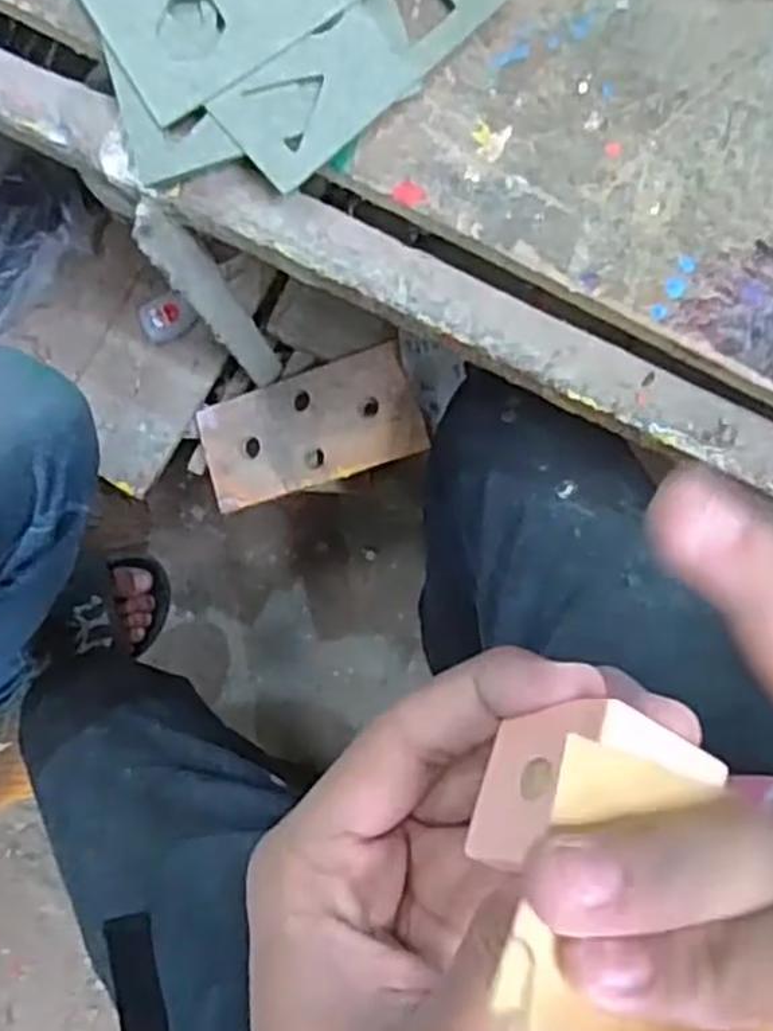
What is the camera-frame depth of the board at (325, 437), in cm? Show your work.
Edges: (205, 466), (412, 393)
Actual span parallel to the image plane ≈ 17.9 cm
Apparent span = sqrt((412 - 205)^2 + (466 - 393)^2) = 219 px
Focal length ≈ 890 px
Distance from the camera = focal length * actual span / apparent span = 890 * 17.9 / 219 = 72.7 cm
